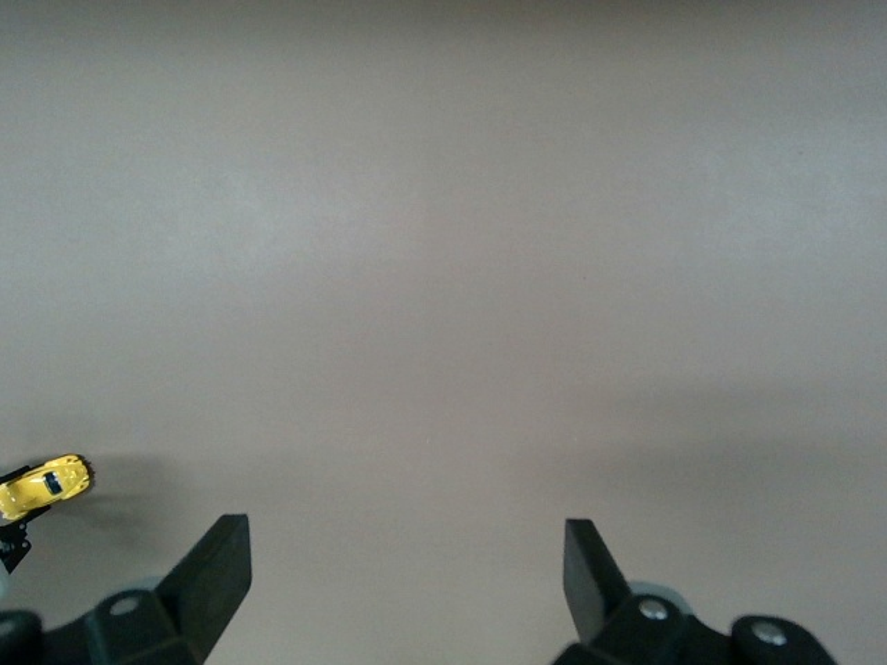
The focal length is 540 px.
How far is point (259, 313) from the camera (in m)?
0.580
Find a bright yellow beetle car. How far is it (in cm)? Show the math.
Pixel: (57, 481)
Opposite edges: (36, 467), (50, 503)
Size in the image = sqrt((50 - 36)**2 + (503 - 467)**2) = 39 px
Real size ~ 4.1 cm
Distance = focal length * real size / size in the image = 540 * 4.1 / 39 = 56.8 cm
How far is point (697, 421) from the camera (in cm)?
56.5
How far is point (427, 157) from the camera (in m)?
0.553
